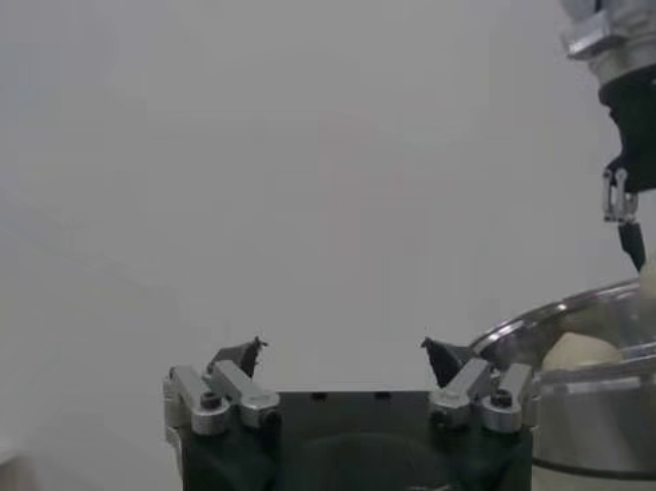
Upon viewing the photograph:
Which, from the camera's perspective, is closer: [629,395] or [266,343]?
[629,395]

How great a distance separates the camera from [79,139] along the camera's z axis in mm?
695

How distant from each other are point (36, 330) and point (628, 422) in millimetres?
764

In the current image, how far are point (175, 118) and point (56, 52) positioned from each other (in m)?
0.22

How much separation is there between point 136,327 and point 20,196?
0.28 m

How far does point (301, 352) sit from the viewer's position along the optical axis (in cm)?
70.3

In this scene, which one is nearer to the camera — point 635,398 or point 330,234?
point 635,398

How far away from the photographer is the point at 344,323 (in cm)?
71.1

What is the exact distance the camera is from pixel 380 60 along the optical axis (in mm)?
739

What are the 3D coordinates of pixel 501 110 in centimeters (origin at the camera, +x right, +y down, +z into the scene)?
(29.5, -23.0, 74.9)

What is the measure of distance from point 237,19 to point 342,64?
0.19 metres

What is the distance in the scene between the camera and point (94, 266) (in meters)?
0.69

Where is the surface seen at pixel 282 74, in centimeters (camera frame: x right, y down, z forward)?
(-7.5, -28.3, 72.5)

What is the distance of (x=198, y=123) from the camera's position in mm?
710

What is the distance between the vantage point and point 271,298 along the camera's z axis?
0.70m

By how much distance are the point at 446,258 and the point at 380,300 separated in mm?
132

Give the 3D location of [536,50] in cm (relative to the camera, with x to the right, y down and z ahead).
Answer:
(36.0, -33.7, 76.0)

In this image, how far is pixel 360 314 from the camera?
2.339 feet

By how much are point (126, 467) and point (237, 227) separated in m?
0.41

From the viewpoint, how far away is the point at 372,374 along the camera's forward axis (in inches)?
27.88
